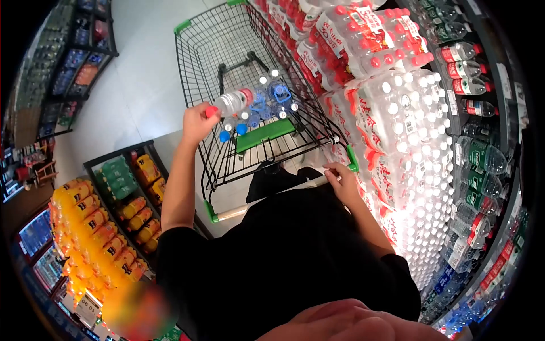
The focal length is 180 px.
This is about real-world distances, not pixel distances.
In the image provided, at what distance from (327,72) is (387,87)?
0.34 metres

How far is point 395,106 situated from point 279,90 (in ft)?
1.55

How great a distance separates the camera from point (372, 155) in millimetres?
578

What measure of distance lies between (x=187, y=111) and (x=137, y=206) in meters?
1.00

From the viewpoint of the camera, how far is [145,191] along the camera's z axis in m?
1.20

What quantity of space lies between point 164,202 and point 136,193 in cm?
103.8

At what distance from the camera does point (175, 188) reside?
1.186 feet

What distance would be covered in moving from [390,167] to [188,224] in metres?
0.64

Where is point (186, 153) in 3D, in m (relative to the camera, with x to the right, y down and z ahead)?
(-0.188, -0.036, 0.381)

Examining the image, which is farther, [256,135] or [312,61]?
[256,135]

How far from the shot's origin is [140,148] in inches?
49.80

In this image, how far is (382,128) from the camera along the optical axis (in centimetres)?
44.3

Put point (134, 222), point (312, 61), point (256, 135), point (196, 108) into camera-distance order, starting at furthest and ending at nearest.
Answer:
point (134, 222) > point (256, 135) > point (312, 61) > point (196, 108)

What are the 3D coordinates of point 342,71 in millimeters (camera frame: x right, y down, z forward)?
(254, -324, 479)

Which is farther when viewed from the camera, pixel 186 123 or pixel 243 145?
pixel 243 145

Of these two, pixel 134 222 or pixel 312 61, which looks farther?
pixel 134 222

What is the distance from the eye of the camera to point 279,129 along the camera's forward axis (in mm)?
734

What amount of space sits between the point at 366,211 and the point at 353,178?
100mm

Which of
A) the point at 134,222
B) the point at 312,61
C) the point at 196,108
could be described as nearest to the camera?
the point at 196,108

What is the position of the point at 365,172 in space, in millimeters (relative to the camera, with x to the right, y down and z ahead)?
(441, 20, 691)

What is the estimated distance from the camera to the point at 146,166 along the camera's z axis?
1232 mm

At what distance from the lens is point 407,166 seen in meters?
0.41

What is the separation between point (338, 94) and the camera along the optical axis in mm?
624
